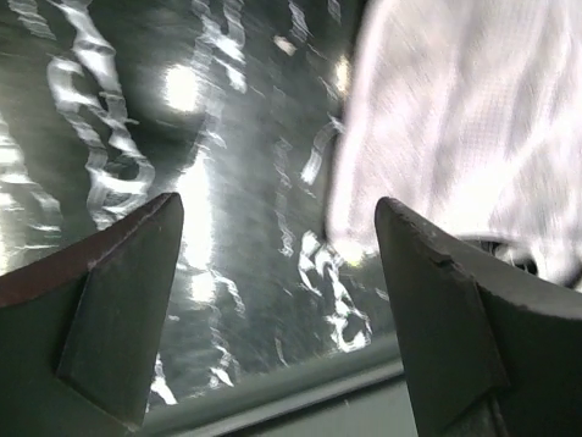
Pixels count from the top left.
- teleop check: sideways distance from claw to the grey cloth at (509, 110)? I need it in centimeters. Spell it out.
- Right: fifteen centimetres
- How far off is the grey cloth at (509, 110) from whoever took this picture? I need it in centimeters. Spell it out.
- Thirty-two centimetres
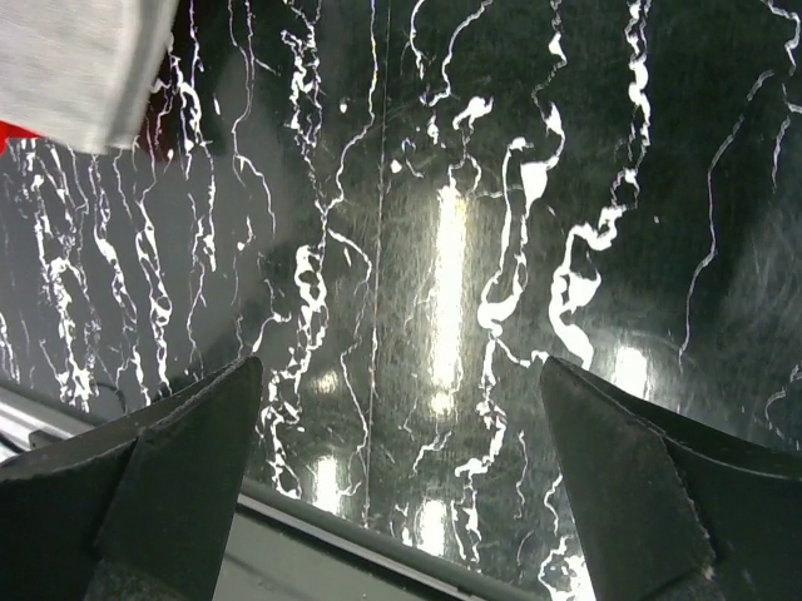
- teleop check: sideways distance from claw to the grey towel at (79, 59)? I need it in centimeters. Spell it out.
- Left: twenty centimetres
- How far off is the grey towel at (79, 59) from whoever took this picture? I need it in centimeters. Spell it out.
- Thirty-one centimetres
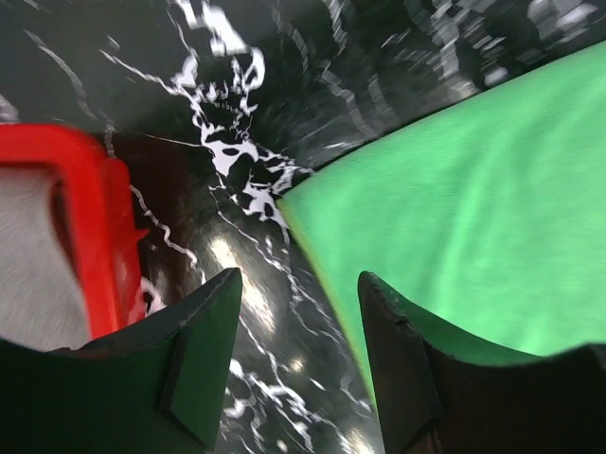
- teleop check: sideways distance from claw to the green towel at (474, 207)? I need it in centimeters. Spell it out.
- Right: eleven centimetres
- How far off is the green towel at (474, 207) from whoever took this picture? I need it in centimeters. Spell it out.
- Twenty-four centimetres
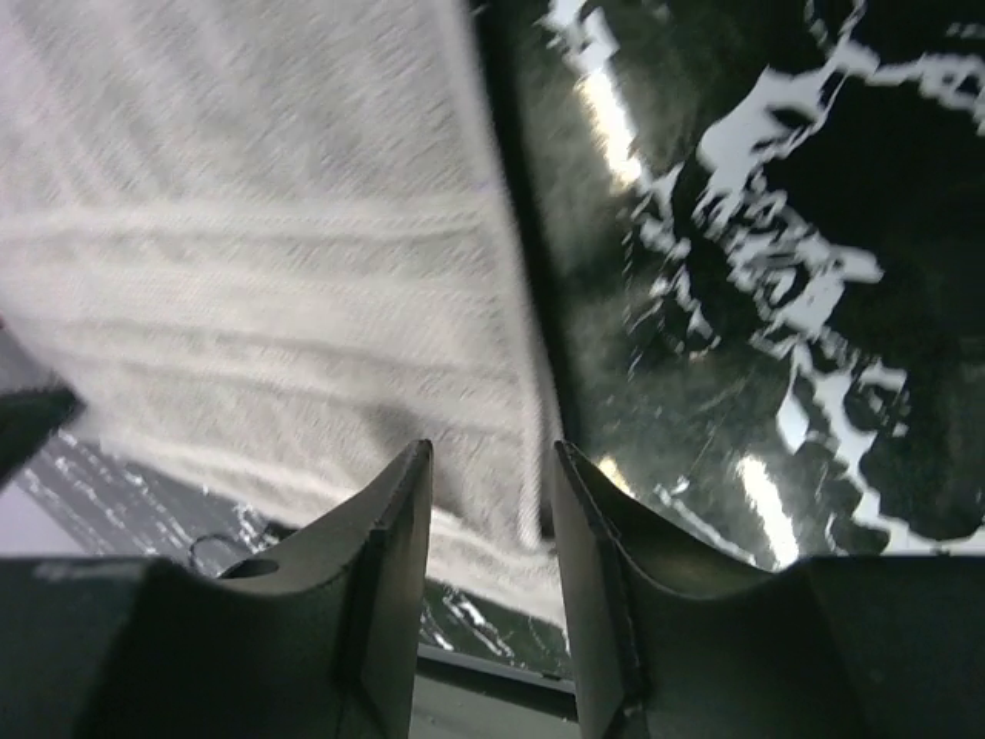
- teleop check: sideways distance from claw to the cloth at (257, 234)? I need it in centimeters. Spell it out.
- Left: seven centimetres
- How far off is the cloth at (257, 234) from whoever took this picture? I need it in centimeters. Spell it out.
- Nineteen centimetres
